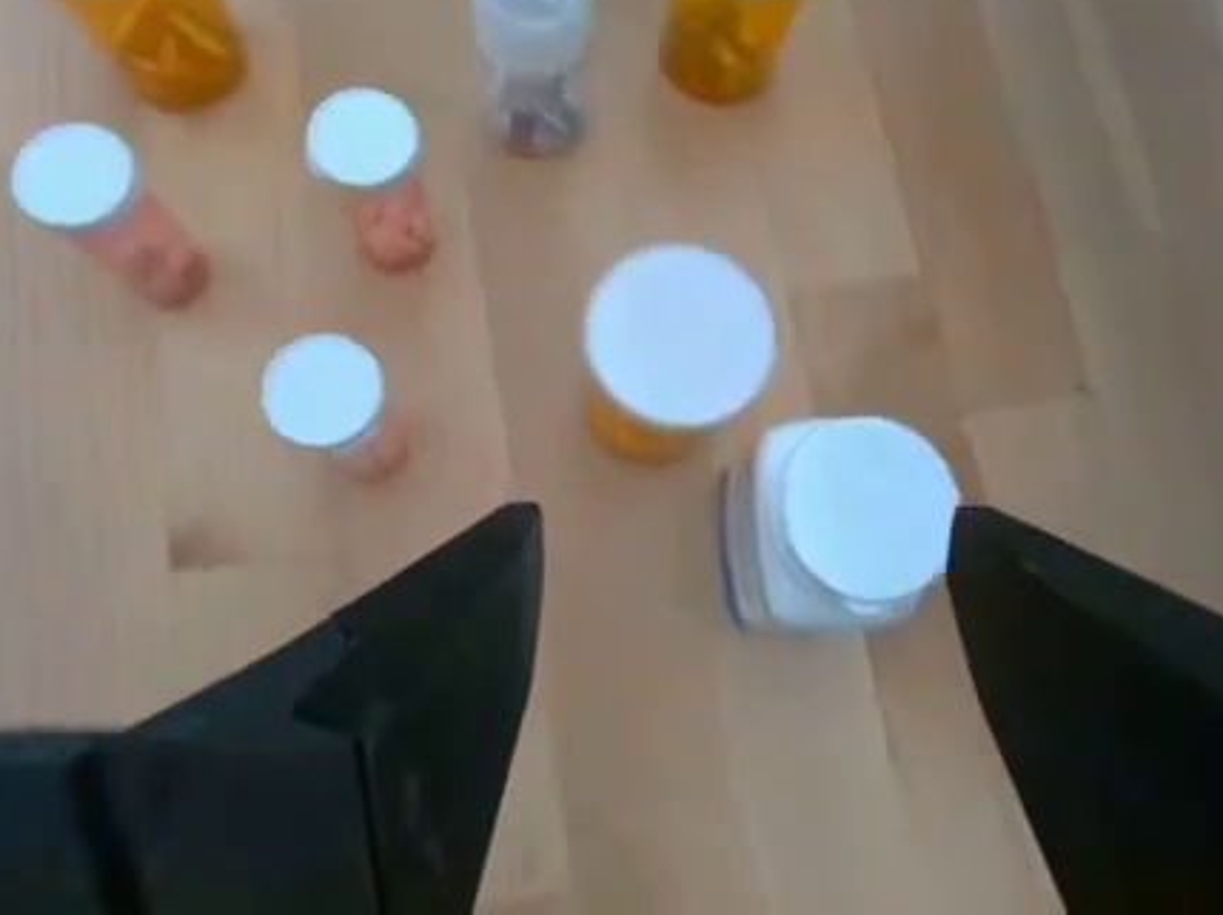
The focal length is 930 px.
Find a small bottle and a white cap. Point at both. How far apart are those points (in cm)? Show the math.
Small bottle: pixel (78, 192), depth ≈ 21.2 cm
White cap: pixel (679, 317), depth ≈ 22.0 cm
Difference in the image plane ≈ 14.2 cm
Depth difference = 22.0 − 21.2 = 0.8 cm
Straight-line distance = √(difference in the image plane² + depth difference²) = √(14.2² + 0.8²) = 14.2 cm
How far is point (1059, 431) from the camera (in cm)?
29.7
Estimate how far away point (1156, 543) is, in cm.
29.6
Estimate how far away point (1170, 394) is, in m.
0.310
